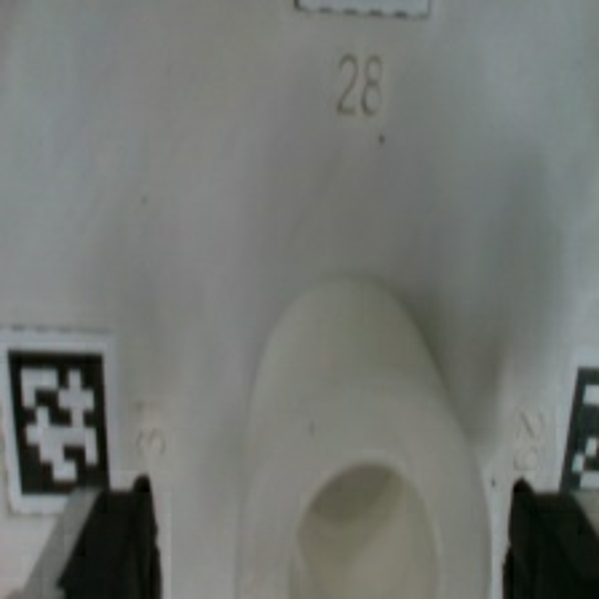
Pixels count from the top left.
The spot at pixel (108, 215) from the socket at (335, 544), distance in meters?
0.062 m.

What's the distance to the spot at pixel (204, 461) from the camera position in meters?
0.095 m.

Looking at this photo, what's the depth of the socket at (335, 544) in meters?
0.093 m.

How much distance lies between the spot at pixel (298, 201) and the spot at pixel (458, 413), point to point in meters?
0.045 m.

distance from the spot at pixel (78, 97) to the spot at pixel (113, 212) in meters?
0.013 m.

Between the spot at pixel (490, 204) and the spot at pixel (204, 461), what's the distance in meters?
0.069 m.

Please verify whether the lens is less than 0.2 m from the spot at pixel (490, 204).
Yes.

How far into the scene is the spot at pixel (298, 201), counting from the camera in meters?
0.086 m.

